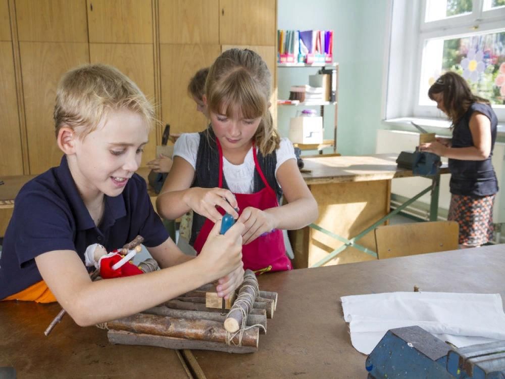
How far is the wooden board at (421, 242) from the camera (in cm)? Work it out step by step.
Edges: (375, 242), (458, 234)
True span ≈ 37.2 cm
Span in pixels = sqrt((458 - 375)^2 + (242 - 234)^2) = 83 px
Focal length ≈ 470 px
Depth = focal length * true span / span in pixels = 470 * 37.2 / 83 = 210.7 cm
